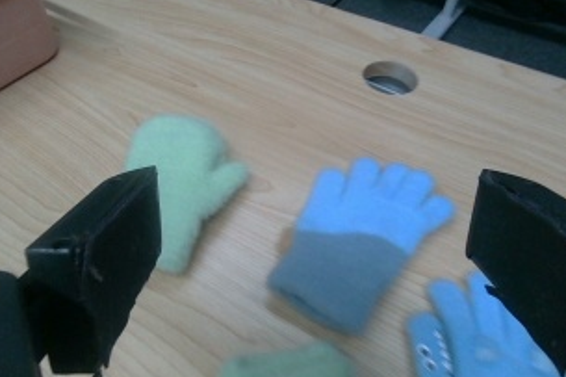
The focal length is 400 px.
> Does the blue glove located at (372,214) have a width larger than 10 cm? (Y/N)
N
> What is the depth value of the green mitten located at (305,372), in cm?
Approximately 18.2 cm.
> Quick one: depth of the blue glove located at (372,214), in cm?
25.5 cm.
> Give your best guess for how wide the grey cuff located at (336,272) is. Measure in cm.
Somewhere near 5.6 cm.
